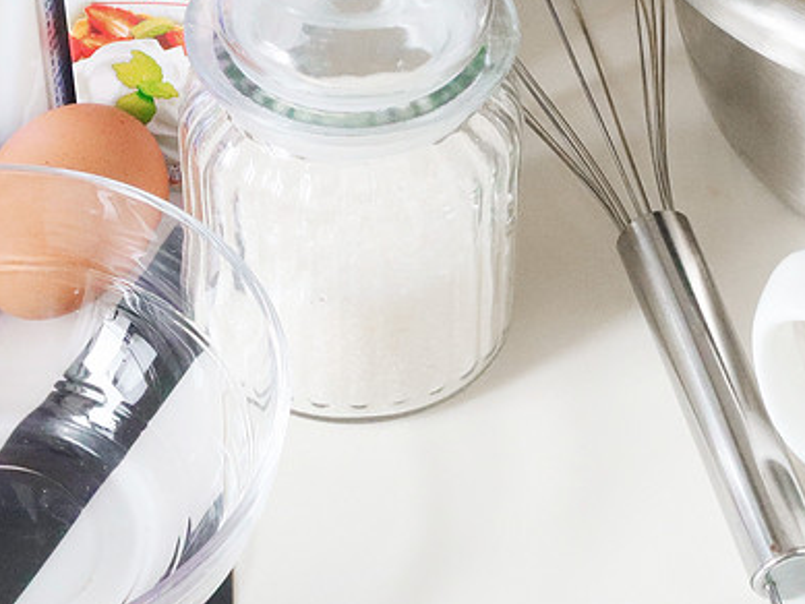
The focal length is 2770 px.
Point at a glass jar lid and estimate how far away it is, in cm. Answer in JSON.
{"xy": [352, 13], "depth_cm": 58.1}
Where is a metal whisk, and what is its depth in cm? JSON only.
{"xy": [650, 207], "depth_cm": 68.5}
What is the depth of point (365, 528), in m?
0.618
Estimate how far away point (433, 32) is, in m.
0.584
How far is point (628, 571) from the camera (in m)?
0.609
